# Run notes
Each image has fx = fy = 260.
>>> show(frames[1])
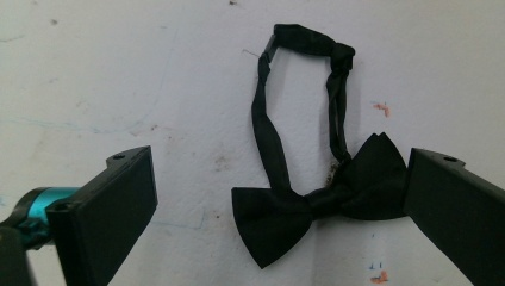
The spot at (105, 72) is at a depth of 200 millimetres.
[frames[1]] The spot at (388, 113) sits 163 millimetres from the camera.
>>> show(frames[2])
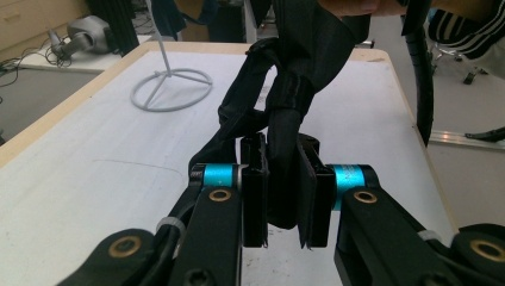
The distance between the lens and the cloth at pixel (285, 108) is 89 millimetres.
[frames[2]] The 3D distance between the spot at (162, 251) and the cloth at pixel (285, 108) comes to 57 millimetres.
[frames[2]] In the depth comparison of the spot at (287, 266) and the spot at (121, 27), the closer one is the spot at (287, 266).
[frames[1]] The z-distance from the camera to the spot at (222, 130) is 174 millimetres.
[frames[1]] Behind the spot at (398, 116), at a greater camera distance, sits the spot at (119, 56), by 40 millimetres.
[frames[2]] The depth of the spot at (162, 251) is 56 millimetres.
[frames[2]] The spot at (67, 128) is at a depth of 375 millimetres.
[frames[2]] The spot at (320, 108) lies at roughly 383 millimetres from the camera.
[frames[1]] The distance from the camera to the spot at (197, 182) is 167 millimetres.
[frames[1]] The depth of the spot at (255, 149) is 168 millimetres.
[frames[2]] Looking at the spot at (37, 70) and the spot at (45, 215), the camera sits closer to the spot at (45, 215).
